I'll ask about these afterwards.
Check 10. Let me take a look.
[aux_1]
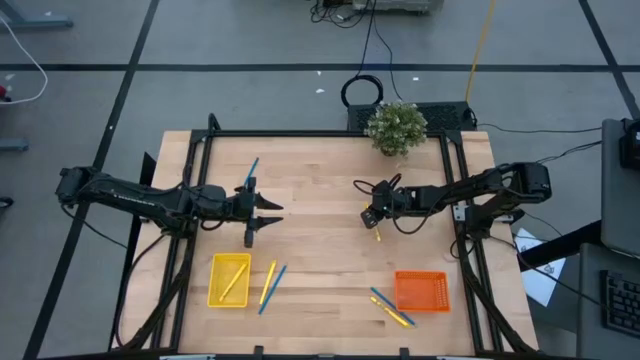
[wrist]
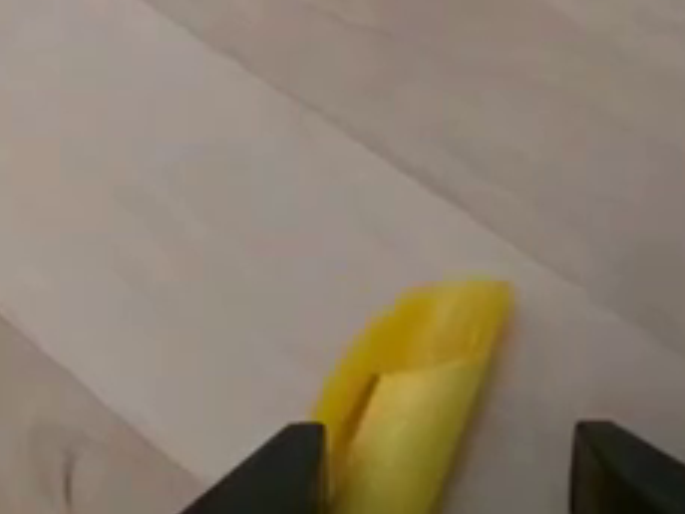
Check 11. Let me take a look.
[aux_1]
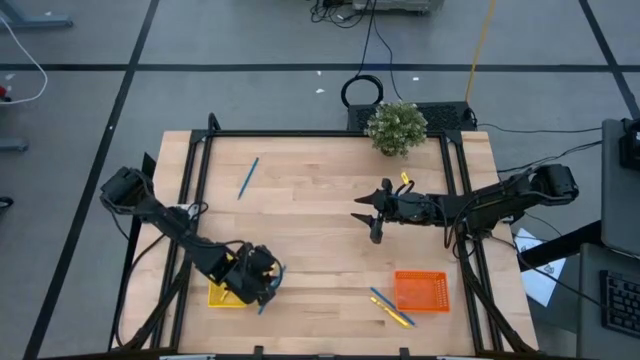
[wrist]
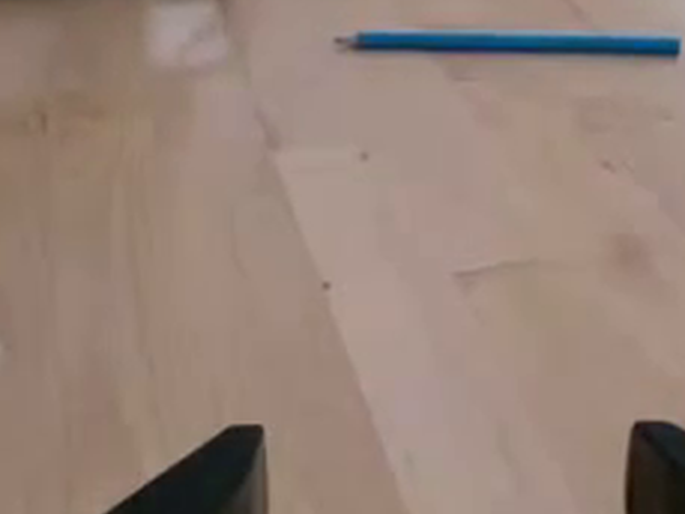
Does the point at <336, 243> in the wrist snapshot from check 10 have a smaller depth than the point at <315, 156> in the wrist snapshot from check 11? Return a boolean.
True
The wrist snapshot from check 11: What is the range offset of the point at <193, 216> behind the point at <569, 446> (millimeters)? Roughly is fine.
95 mm.
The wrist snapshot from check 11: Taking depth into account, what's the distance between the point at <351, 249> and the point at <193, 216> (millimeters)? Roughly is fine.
66 mm.
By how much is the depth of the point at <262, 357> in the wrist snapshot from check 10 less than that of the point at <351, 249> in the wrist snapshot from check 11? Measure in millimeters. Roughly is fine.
247 mm.
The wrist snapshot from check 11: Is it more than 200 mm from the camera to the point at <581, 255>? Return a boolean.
True
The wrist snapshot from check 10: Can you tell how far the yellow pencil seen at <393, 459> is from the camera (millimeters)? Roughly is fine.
106 mm.
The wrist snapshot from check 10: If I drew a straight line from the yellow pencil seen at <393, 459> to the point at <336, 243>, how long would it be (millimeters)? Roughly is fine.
28 mm.
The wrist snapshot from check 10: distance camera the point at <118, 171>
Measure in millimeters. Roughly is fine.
128 mm.
